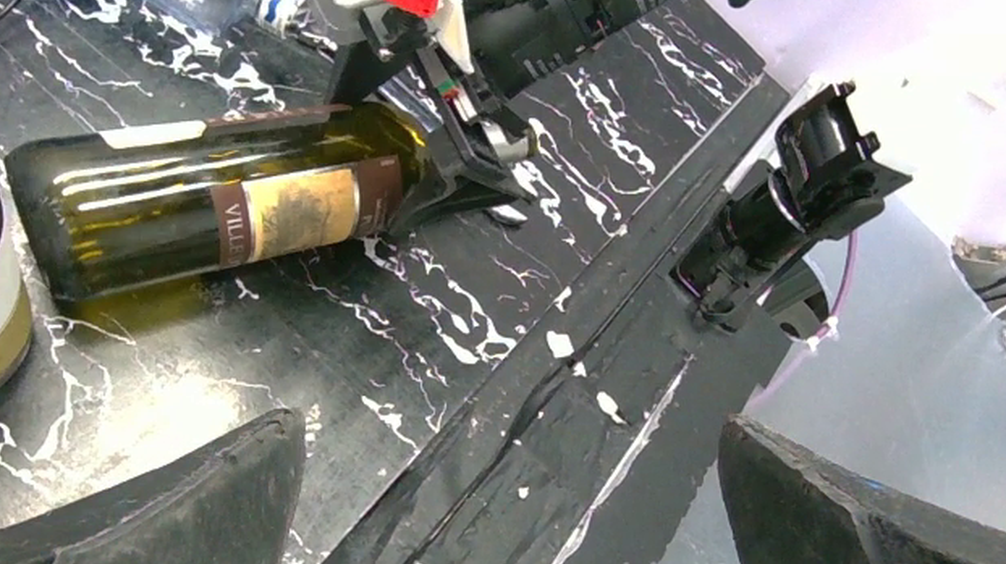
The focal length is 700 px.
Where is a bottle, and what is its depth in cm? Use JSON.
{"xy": [172, 201], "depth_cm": 31.0}
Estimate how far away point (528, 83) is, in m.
0.33
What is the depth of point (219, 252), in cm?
33.4
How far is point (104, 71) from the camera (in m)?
0.40
